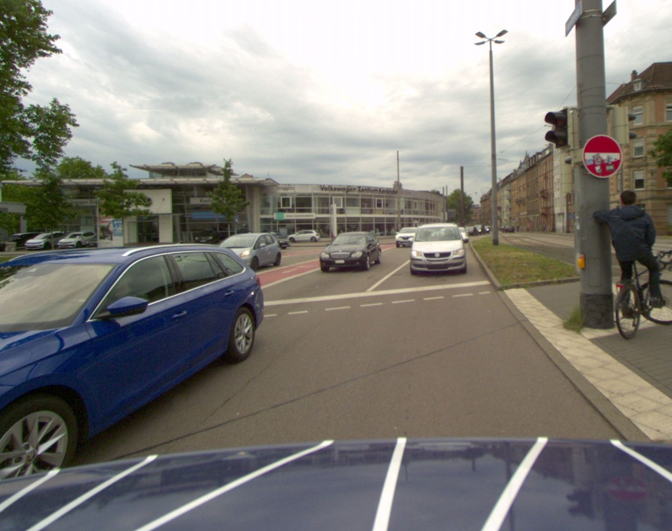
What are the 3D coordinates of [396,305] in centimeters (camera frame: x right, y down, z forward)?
(135, 84, 878)

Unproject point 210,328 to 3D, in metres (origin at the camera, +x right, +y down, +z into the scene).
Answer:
(-1.24, 0.64, 4.67)

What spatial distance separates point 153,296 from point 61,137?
29.3 m

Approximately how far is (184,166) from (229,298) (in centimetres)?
5713

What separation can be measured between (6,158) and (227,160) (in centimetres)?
1159

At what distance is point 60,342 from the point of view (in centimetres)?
315

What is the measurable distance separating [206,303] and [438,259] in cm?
894

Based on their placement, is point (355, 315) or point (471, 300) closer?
point (355, 315)

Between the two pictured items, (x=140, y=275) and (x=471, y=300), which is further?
(x=471, y=300)

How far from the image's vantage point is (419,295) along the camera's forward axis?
9.79m

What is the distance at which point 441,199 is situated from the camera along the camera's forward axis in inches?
2963

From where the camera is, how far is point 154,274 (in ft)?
13.7

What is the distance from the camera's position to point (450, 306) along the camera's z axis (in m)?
8.17

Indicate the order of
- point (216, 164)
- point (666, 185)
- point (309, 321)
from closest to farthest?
point (309, 321) → point (666, 185) → point (216, 164)

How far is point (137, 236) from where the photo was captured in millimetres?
51429

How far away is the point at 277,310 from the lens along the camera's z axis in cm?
911

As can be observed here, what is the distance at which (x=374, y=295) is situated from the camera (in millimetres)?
10271

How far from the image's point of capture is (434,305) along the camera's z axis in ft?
27.4

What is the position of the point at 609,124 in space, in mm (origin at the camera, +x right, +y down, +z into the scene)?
(33181, -16914, 44532)

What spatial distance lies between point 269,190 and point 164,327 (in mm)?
51027

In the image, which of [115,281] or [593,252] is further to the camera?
[593,252]

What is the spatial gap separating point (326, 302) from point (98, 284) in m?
6.31

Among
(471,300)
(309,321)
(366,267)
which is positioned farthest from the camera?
(366,267)
